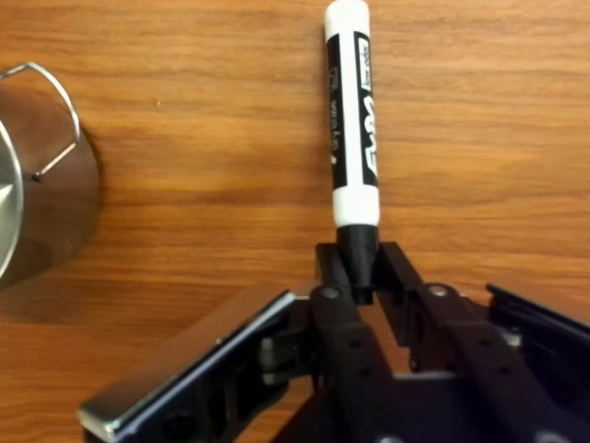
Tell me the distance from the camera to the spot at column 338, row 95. 177 millimetres
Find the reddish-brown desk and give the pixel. column 211, row 154
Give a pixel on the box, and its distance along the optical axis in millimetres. not in this picture
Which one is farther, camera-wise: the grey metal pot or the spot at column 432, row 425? the grey metal pot
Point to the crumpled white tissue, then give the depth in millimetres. not visible
